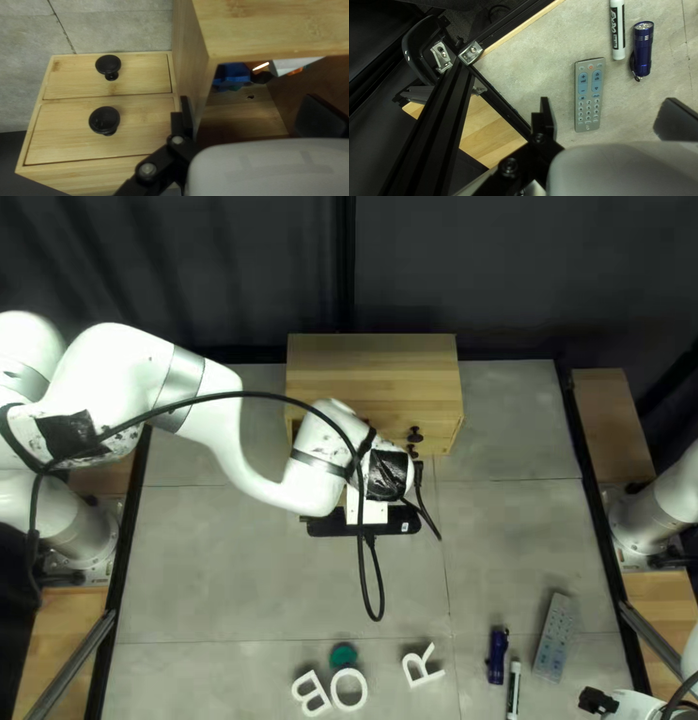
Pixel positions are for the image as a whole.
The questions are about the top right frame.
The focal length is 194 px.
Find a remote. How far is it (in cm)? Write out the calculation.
Pixel: (589, 94)
Opposite edges: (574, 94), (602, 95)
Span in the image = √((602 − 574)² + (95 − 94)²) = 28 px
Physical span ≈ 4.8 cm
Distance from the camera = focal length × physical span / span in the image = 194 × 4.8 / 28 = 33.3 cm
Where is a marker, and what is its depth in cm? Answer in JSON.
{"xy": [618, 29], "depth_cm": 27.6}
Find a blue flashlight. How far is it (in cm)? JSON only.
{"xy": [643, 49], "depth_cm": 29.4}
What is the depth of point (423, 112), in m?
0.188
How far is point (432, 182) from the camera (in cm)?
14.6
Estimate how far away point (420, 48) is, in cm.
29.5
